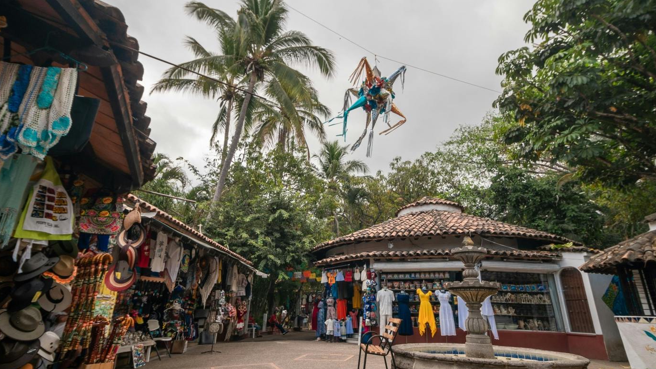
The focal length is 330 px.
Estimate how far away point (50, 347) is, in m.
3.71
